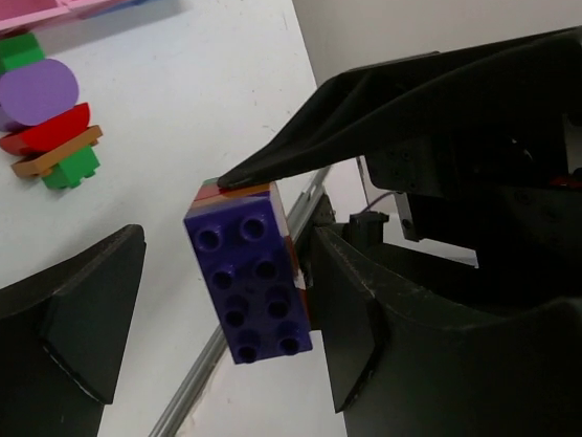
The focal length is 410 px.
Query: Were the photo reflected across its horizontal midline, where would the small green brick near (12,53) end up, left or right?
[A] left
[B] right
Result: A
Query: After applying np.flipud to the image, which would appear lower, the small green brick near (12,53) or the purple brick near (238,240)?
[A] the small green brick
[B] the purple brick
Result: A
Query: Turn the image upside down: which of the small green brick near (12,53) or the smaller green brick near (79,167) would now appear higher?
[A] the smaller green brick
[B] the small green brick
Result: A
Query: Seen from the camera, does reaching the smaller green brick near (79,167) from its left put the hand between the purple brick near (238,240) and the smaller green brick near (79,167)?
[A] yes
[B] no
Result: B
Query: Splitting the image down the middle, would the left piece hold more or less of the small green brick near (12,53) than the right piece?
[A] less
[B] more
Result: B
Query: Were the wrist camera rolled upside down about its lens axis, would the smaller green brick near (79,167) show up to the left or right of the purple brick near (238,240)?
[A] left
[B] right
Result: B
